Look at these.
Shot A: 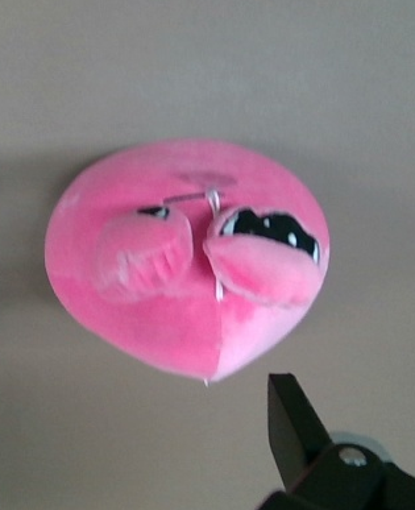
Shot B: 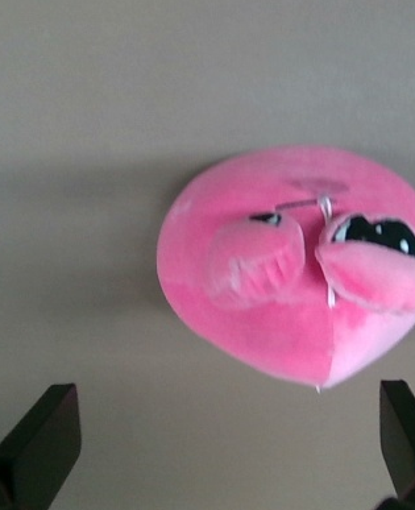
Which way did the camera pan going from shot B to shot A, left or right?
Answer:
right
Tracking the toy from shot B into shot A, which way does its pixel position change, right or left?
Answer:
left
